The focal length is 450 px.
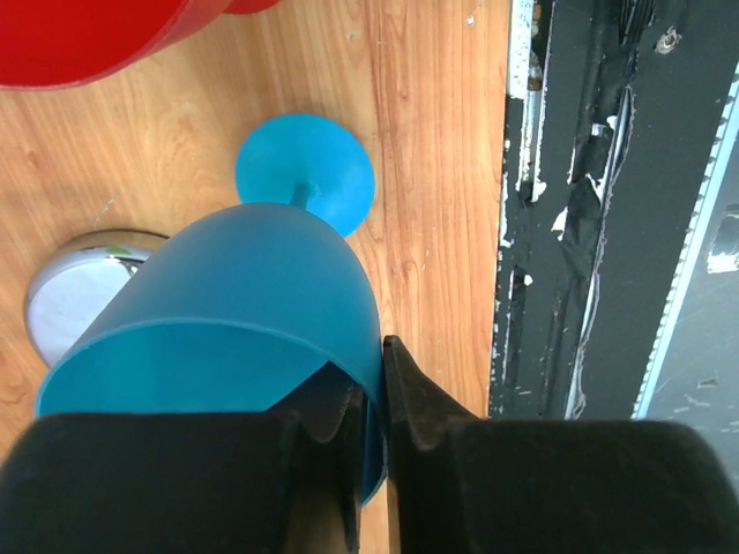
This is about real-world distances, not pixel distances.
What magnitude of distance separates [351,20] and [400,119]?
0.173 feet

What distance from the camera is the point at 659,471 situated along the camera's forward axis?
0.032 metres

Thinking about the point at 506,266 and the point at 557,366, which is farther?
the point at 557,366

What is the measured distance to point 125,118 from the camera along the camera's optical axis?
238 millimetres

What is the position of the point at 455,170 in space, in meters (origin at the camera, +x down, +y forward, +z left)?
(-0.063, 0.256, -0.045)

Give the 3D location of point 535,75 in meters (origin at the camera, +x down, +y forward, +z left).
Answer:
(-0.106, 0.231, -0.082)

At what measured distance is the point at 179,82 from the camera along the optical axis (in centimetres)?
22.9

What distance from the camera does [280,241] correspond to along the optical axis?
0.397 ft

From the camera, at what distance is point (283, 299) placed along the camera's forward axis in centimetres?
10.1

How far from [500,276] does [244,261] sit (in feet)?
0.717

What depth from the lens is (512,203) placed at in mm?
269

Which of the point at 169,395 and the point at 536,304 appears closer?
the point at 169,395

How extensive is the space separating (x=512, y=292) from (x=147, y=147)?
0.782 feet

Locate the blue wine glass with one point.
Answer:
(232, 290)

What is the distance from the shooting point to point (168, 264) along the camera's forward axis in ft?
0.359

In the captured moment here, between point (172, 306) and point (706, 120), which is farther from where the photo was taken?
point (706, 120)

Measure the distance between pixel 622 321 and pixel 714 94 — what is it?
0.150 metres

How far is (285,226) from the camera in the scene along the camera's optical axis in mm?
129
